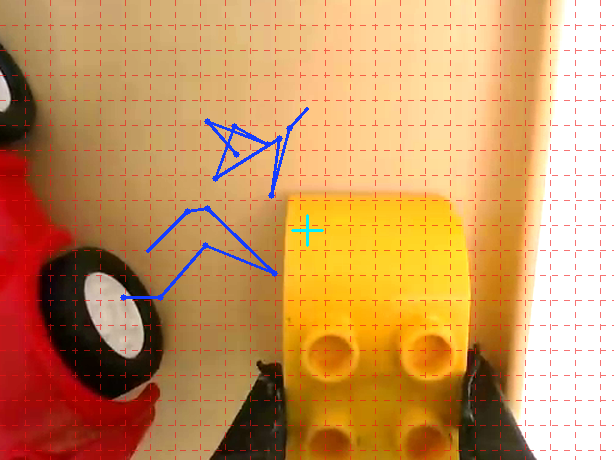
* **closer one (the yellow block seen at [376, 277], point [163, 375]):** yellow block seen at [376, 277]
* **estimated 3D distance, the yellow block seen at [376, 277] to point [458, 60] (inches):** 1.9
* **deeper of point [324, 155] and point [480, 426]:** point [324, 155]
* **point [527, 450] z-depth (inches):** 2.4
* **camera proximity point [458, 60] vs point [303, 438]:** point [303, 438]
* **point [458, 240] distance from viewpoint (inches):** 3.2
